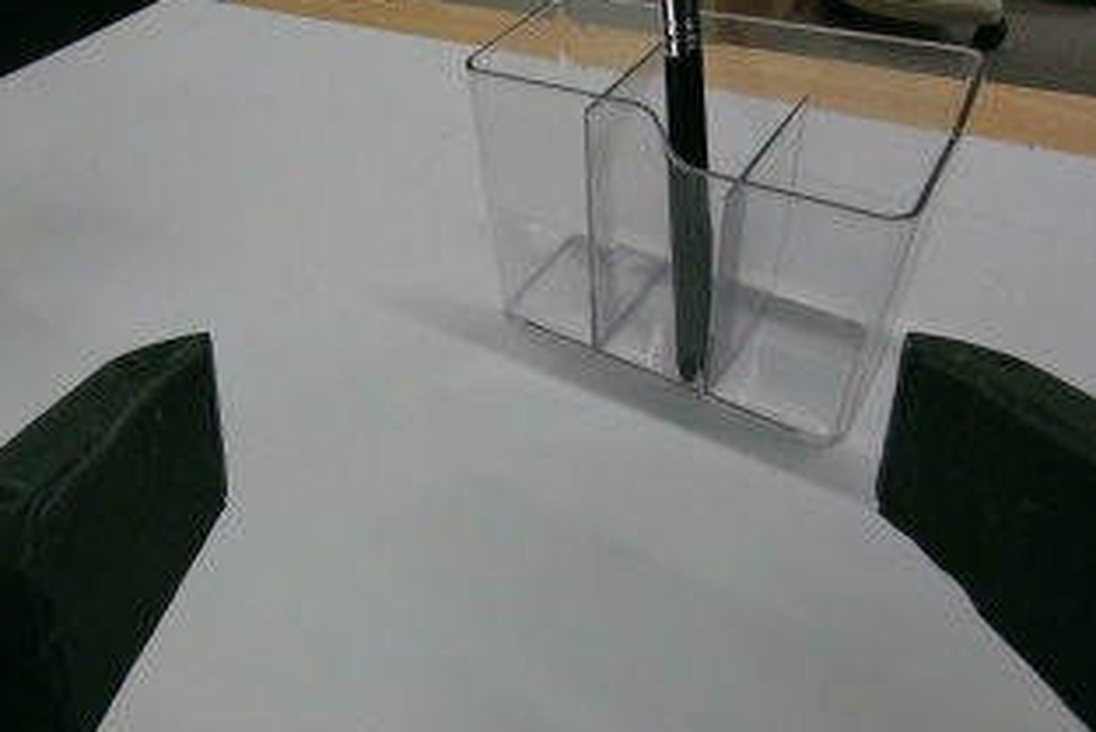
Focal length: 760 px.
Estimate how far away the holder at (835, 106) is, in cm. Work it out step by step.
True span ≈ 12.4 cm
Edge pixels: (475, 94), (909, 252)
Span in the image = sqrt((909 - 475)^2 + (252 - 94)^2) = 462 px
Depth = focal length * true span / span in the image = 760 * 12.4 / 462 = 20.4 cm
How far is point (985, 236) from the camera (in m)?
0.29
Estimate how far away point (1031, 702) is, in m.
0.17
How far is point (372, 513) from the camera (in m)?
0.23
